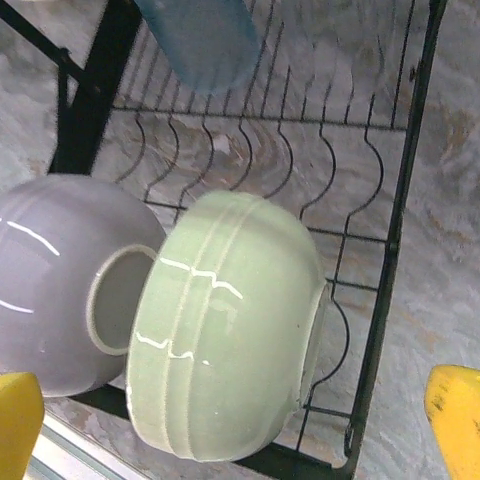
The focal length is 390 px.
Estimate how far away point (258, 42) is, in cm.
35.6
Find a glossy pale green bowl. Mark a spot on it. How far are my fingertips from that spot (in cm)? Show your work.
Where the fingertips would meet: at (233, 388), depth: about 9.3 cm
Glossy pale green bowl: at (226, 330), depth: about 16.4 cm
Ahead = object depth - fingertip depth = 16.4 - 9.3 = 7.1 cm
Right of the fingertips: about -0.2 cm
Down from the fingertips: about 0.2 cm
Distance = sqrt(ahead^2 + right^2 + down^2) = sqrt(7.1^2 + (-0.2)^2 + 0.2^2) = 7.1 cm
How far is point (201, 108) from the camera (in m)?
0.385
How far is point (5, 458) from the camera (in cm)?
8.0
